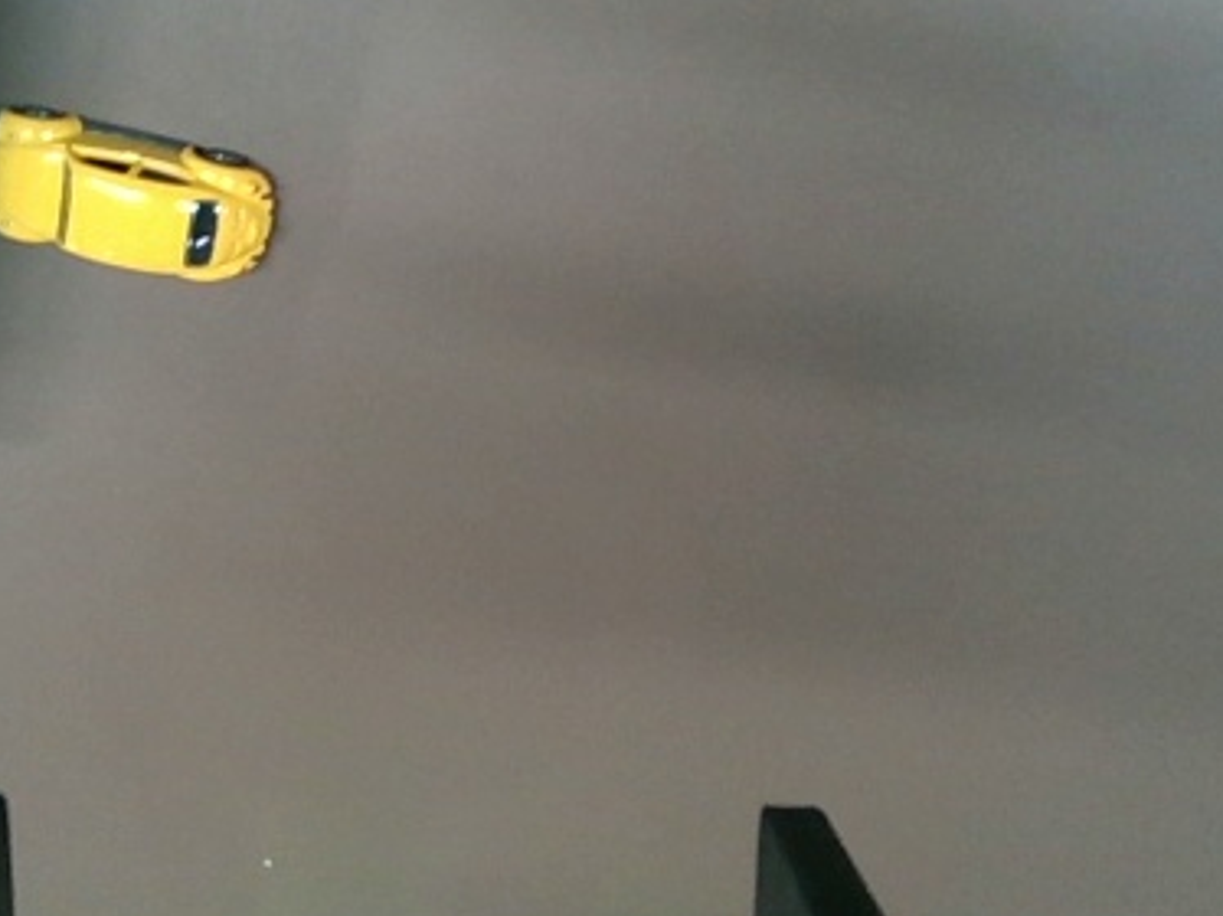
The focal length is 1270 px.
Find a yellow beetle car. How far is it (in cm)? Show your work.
Position in the image: (135, 201)
Endpoints: (112, 262), (143, 135)
Apparent size = sqrt((143 - 112)^2 + (262 - 135)^2) = 131 px
Actual size: about 4.8 cm
Distance from the camera = focal length * actual size / apparent size = 1270 * 4.8 / 131 = 46.5 cm
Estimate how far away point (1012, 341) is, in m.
0.495
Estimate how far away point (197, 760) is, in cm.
59.6
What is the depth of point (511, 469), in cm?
52.6
